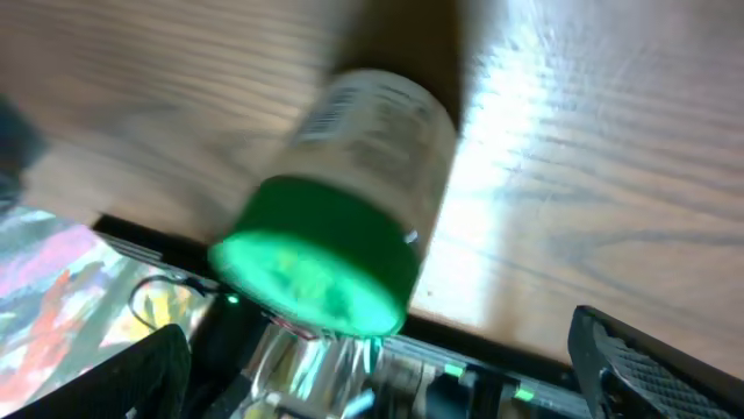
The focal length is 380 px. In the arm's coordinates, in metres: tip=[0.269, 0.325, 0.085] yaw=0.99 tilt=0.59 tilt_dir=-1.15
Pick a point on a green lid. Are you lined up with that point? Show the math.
Green lid: at (316, 255)
Going straight down, the gripper lands at: (402, 253)
Offset right in the image ~ -0.021 m
Offset up in the image ~ 0.007 m
Image right, in the arm's axes = (cos(yaw), sin(yaw)) = (cos(0.99), sin(0.99)) = (0.549, 0.836)
Image up, in the arm's axes = (-sin(yaw), cos(yaw)) = (-0.836, 0.549)
Move = offset right * image right + offset up * image up = -0.021 * (0.549, 0.836) + 0.007 * (-0.836, 0.549) = (-0.017, -0.014) m
Target = tip + move = (0.269, 0.325) + (-0.017, -0.014) = (0.252, 0.311) m
Length of the move = sqrt((-0.017)**2 + (-0.014)**2) = 0.022 m
Lined up (within 0.02 m)? 0.022 >= 0.02, so no
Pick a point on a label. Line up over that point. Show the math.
Label: at (376, 135)
Going straight down, the gripper lands at: (402, 253)
Offset right in the image ~ -0.021 m
Offset up in the image ~ 0.012 m
Image right, in the arm's axes = (cos(yaw), sin(yaw)) = (cos(0.99), sin(0.99)) = (0.549, 0.836)
Image up, in the arm's axes = (-sin(yaw), cos(yaw)) = (-0.836, 0.549)
Move = offset right * image right + offset up * image up = -0.021 * (0.549, 0.836) + 0.012 * (-0.836, 0.549) = (-0.022, -0.011) m
Target = tip + move = (0.269, 0.325) + (-0.022, -0.011) = (0.247, 0.314) m
Length of the move = sqrt((-0.022)**2 + (-0.011)**2) = 0.025 m
Already lined up (within 0.02 m)? 0.025 >= 0.02, so no
